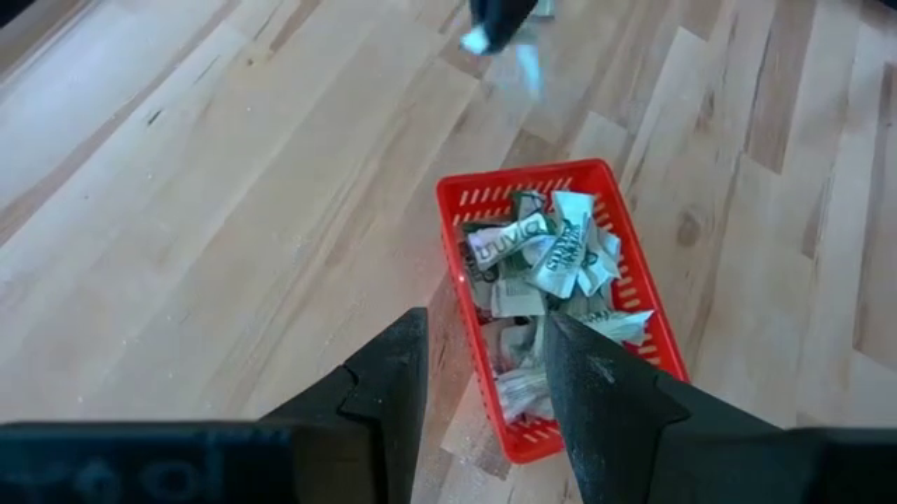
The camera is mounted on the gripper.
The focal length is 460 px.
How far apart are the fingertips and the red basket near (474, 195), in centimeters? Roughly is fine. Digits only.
17
